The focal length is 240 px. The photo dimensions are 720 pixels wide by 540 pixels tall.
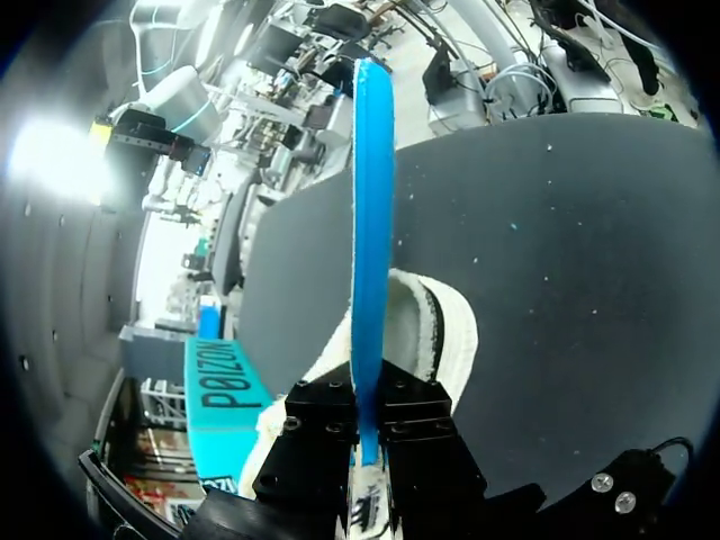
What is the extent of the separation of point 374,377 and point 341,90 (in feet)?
7.31

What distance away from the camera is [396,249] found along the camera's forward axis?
20.3 cm

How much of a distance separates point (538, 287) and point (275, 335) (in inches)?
14.85

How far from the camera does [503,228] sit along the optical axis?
0.13 meters

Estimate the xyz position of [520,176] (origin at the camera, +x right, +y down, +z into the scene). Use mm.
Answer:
(105, -68, 127)

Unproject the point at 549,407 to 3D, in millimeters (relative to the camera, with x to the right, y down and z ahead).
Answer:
(103, 74, 89)

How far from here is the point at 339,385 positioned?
0.08 m

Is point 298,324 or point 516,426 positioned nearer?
point 516,426

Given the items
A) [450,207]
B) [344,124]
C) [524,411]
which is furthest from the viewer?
[344,124]

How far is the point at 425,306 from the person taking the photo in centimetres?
11.7

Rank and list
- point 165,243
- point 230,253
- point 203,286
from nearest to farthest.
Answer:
point 230,253 → point 165,243 → point 203,286

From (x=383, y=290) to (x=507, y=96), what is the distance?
967 mm

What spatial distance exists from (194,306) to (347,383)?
503.5 cm

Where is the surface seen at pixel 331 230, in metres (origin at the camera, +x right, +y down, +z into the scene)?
(-0.044, -0.059, 0.295)

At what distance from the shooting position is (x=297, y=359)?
30.2cm

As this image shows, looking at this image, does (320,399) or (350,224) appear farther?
(350,224)

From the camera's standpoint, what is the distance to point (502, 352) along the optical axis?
0.12 m

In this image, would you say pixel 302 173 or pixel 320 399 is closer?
pixel 320 399

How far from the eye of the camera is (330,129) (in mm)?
1540

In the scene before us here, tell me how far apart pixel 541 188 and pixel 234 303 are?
138.3 centimetres

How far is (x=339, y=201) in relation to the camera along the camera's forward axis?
294 mm

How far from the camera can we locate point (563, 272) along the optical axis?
10.1 centimetres

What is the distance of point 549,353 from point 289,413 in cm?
13.2
